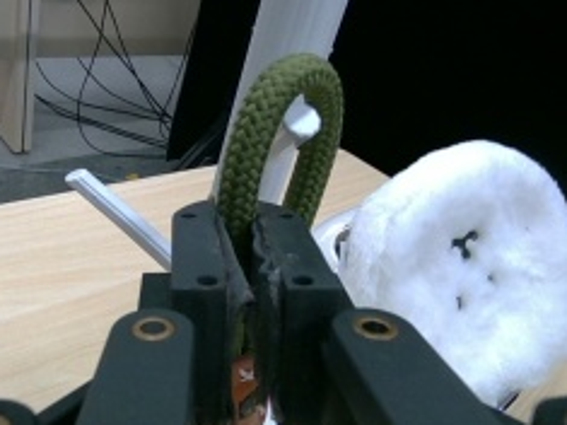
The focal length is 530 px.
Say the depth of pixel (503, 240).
Around 29.2 cm.
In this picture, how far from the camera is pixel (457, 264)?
Depth: 27.4 cm.
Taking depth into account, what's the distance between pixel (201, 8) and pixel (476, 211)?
Close to 121.9 cm.
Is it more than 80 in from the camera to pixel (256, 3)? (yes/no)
No
